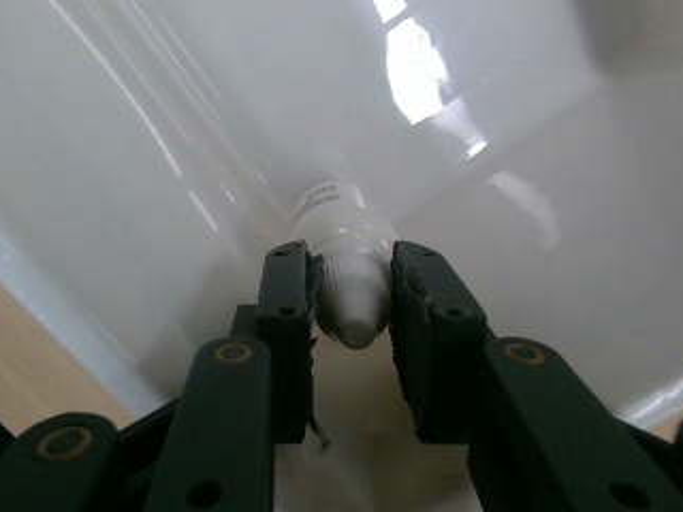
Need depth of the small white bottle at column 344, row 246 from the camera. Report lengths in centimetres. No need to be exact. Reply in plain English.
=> 11 centimetres from the camera.
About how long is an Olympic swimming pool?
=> 50 metres.
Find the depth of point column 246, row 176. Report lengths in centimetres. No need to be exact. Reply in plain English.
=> Its depth is about 18 centimetres.
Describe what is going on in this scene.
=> Two dark gripper jaws are positioned on either side of a small white bottle with a ridged, pointed cap. The bottle is in a glossy white container that reflects bright light, and a light wood-coloured surface shows at the lower left.
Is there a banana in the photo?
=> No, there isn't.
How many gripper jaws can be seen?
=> Two.
